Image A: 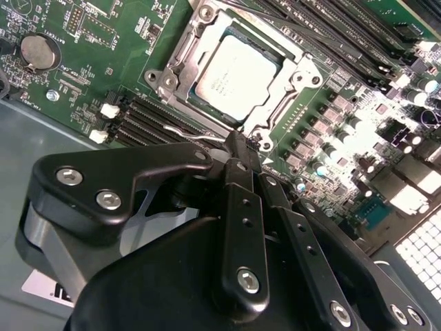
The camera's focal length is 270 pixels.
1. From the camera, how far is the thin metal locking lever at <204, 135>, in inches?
about 7.7in
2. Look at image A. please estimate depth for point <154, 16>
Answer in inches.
about 6.5in
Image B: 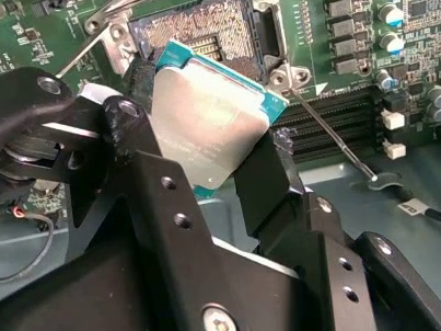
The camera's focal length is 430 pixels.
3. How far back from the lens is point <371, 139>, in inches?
about 10.0in
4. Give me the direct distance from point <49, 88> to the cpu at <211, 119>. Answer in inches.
about 2.3in
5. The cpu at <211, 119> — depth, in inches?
about 5.7in
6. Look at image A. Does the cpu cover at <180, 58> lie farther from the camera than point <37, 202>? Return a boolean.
true
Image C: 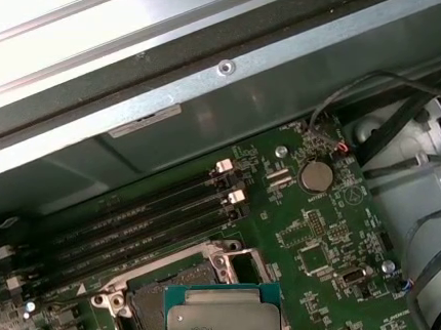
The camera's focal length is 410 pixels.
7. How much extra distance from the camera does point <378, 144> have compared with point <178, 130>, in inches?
about 3.9in
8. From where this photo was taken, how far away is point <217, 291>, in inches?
about 5.9in
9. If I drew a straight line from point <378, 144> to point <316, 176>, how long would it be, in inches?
about 2.1in
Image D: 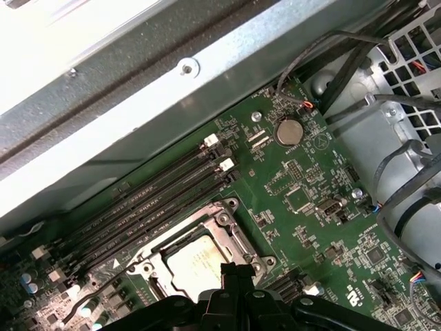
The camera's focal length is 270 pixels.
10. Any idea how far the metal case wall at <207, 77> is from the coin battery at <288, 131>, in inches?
about 6.1in
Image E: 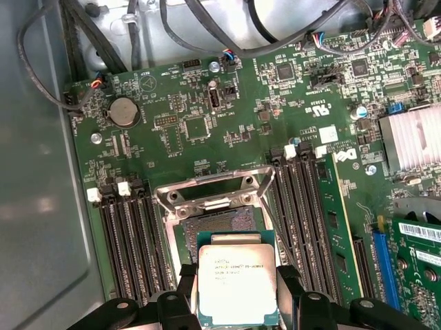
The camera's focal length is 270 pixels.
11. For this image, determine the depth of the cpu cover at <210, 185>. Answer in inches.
about 7.8in
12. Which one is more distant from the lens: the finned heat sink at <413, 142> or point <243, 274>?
the finned heat sink at <413, 142>
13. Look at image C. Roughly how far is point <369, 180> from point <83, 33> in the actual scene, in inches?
about 8.9in
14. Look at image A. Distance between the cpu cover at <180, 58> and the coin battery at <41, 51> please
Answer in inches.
about 3.4in
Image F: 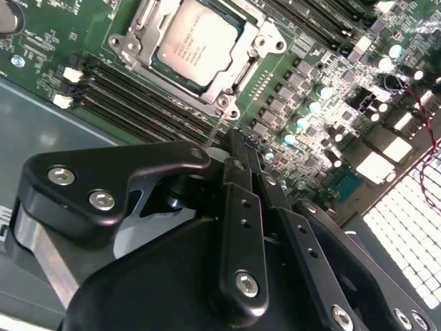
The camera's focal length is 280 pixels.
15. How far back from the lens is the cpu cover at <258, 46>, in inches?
about 7.2in
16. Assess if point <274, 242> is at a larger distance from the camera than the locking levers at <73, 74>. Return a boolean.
false
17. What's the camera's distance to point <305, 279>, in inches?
about 2.9in
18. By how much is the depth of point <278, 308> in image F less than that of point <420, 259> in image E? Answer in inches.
3.7in
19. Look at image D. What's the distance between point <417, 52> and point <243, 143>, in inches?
about 5.2in
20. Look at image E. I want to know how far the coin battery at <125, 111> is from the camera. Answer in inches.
about 7.6in
